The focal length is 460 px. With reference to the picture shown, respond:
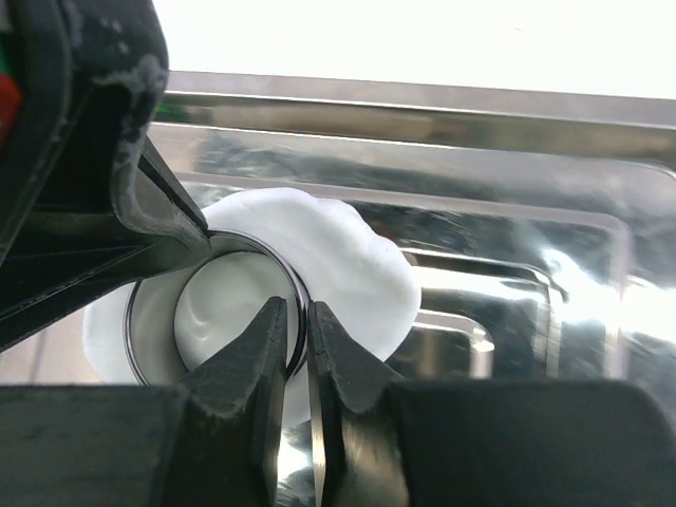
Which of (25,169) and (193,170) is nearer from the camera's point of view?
(25,169)

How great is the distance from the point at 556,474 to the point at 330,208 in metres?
0.131

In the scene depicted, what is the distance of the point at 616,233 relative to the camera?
0.168 m

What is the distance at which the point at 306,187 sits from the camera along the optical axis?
0.183 metres

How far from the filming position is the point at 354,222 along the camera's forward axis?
0.515 feet

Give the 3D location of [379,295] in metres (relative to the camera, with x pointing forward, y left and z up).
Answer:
(0.153, -0.014, -0.014)

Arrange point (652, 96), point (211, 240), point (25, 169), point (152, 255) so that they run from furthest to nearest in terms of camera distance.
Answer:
point (652, 96), point (211, 240), point (152, 255), point (25, 169)

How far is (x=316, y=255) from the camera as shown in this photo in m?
0.156

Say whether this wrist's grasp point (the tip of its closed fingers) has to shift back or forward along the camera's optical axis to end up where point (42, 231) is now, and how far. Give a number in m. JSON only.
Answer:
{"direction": "back", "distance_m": 0.059}

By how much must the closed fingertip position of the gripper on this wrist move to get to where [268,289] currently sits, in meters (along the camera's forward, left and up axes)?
(0.014, 0.012, 0.005)

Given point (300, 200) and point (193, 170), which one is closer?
point (300, 200)

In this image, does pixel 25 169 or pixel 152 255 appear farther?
pixel 152 255

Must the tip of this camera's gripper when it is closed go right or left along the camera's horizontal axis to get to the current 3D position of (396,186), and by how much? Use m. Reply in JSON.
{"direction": "right", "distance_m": 0.035}

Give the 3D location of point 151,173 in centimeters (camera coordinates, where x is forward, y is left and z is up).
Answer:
(10.9, 4.6, 1.9)

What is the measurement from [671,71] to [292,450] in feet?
0.650

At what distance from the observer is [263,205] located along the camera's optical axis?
160 mm

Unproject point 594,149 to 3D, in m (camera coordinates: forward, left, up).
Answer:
(0.174, -0.094, 0.038)

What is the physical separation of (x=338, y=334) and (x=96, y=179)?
0.065 metres

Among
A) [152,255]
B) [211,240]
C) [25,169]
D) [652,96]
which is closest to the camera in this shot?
[25,169]

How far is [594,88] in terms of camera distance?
7.04 inches

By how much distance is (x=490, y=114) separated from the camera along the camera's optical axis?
0.181m

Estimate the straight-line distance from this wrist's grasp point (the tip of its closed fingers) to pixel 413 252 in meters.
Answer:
0.052

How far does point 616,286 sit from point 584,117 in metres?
0.064

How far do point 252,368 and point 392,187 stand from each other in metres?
0.110

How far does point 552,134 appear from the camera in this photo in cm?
17.7

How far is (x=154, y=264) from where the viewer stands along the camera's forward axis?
129mm
